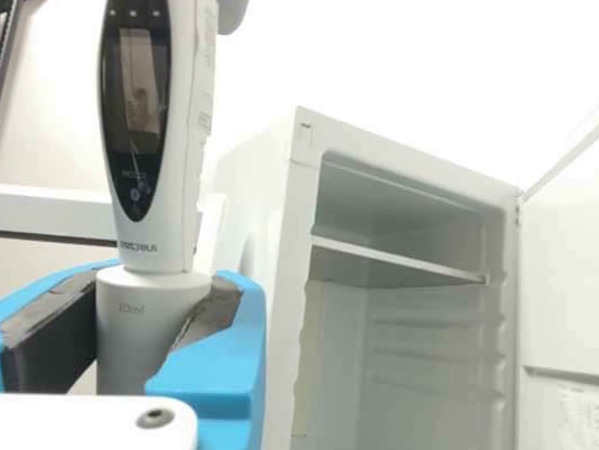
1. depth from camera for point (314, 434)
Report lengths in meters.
Approximately 0.718 meters.
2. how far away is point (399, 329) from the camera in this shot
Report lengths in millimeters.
Approximately 715 millimeters.
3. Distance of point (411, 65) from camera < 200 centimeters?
Yes.
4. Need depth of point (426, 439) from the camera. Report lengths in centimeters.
Approximately 62.0 centimeters.
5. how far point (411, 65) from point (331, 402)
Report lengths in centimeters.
Approximately 68.3 centimeters.
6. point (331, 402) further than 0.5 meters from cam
Yes.
